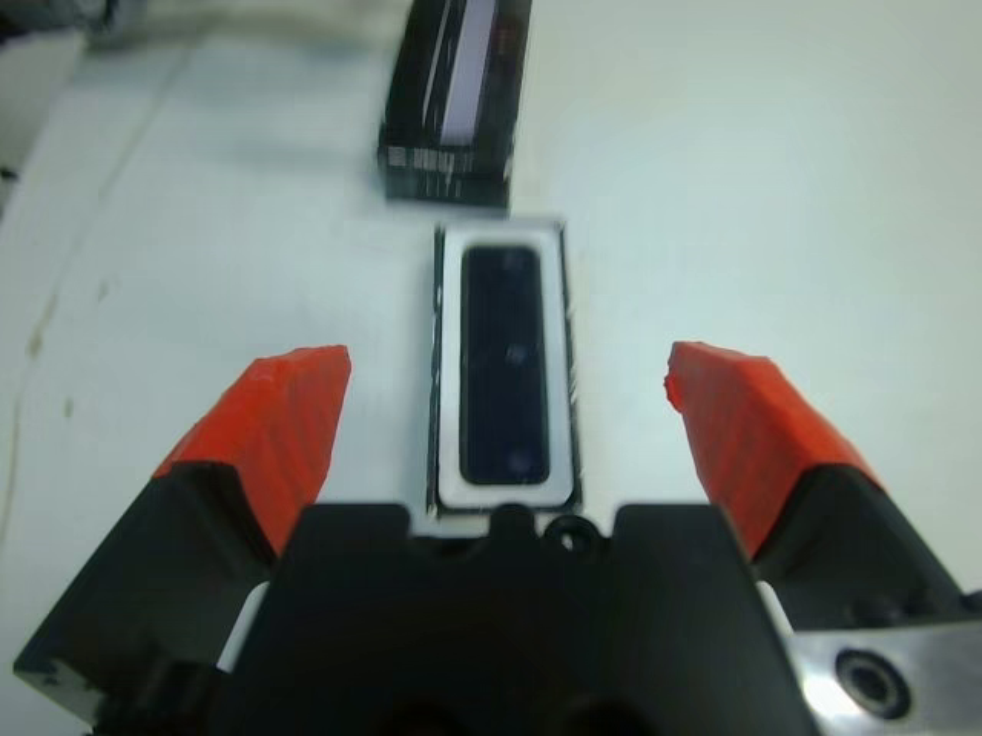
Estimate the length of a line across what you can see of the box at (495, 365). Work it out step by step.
Real size ≈ 4.7 cm
Edges: (432, 368), (570, 363)
Size in the image = √((570 - 432)² + (368 - 363)²) = 138 px
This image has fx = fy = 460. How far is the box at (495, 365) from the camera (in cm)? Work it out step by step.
Distance = focal length · real size / size in the image = 460 · 4.7 / 138 = 15.7 cm
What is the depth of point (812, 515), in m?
0.075
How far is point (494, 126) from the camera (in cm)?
17.9
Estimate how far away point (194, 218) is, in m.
0.188
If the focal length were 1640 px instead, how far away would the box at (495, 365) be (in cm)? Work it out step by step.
Distance = focal length · real size / size in the image = 1640 · 4.7 / 138 = 55.9 cm
